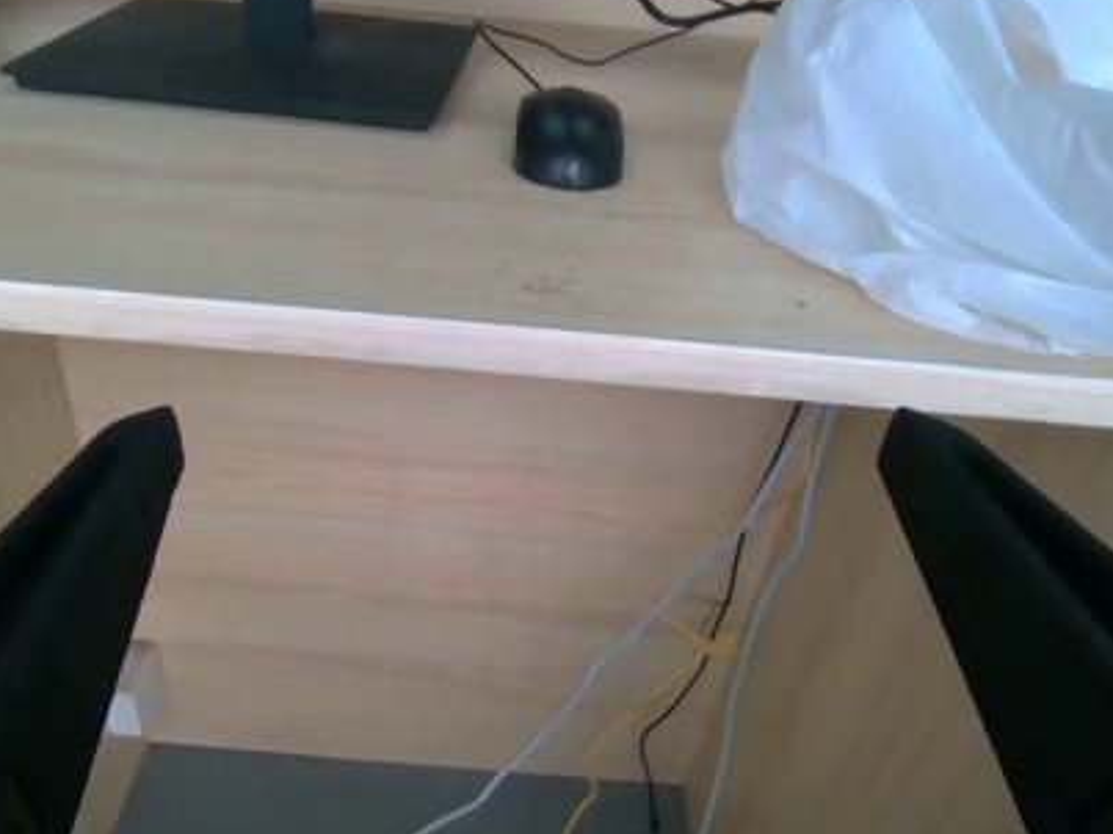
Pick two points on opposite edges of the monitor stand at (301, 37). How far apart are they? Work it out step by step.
Actual span ≈ 21.5 cm
Endpoints: (98, 17), (466, 55)
Span in the image = √((466 − 98)² + (55 − 17)²) = 370 px
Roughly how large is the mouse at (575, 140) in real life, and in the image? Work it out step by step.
Actual span ≈ 4.6 cm
Endpoints: (517, 140), (622, 140)
Span in the image = 622 − 517 = 105 px
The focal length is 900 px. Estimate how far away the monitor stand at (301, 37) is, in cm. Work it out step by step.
Distance from the camera = focal length × actual span ÷ span in the image = 900 × 21.5 ÷ 370 = 52.3 cm
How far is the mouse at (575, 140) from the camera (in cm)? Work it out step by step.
Distance from the camera = focal length × actual span ÷ span in the image = 900 × 4.6 ÷ 105 = 39.4 cm
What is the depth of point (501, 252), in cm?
34.1
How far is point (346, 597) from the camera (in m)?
0.985
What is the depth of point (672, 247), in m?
0.355
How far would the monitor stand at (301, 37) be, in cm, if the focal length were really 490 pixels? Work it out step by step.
Distance from the camera = focal length × actual span ÷ span in the image = 490 × 21.5 ÷ 370 = 28.5 cm
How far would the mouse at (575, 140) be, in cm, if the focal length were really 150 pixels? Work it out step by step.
Distance from the camera = focal length × actual span ÷ span in the image = 150 × 4.6 ÷ 105 = 6.6 cm
